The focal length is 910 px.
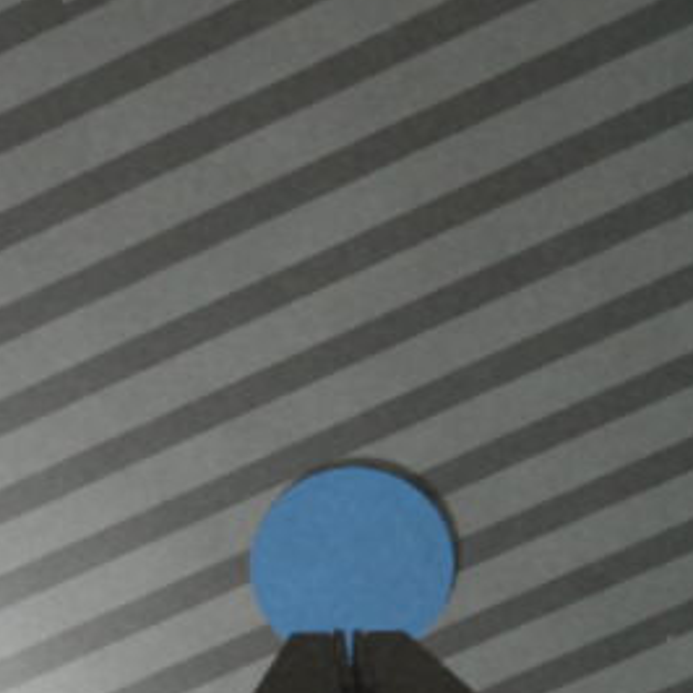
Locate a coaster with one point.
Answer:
[350,556]

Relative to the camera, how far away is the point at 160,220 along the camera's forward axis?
407mm

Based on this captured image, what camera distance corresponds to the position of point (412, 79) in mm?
411

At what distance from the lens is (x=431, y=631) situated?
432 mm

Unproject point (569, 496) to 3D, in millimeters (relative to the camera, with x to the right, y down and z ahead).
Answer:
(105, 71, 432)

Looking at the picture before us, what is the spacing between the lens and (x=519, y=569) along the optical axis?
1.420 ft

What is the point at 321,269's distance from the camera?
0.414 metres

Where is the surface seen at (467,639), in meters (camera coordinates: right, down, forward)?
(0.058, 0.142, 0.434)

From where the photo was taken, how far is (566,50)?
0.415m

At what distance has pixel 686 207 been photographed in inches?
16.73

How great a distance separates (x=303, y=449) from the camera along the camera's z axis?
42.0 centimetres
